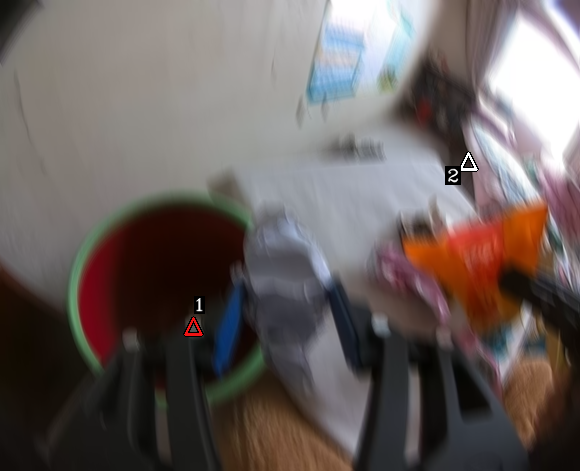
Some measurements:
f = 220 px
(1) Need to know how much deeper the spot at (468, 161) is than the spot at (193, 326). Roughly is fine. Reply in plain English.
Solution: How much farther the spot at (468, 161) is than the spot at (193, 326) from the camera: 149 centimeters.
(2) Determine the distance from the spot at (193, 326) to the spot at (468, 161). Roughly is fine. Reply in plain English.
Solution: The vector from the spot at (193, 326) to the spot at (468, 161) has a length of 242 centimeters.
